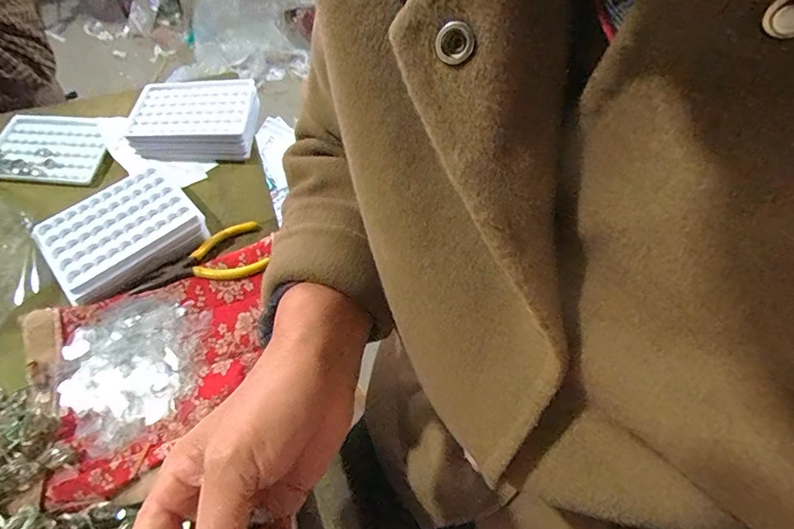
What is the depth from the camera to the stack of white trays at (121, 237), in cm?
40.7
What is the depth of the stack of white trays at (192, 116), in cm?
50.2
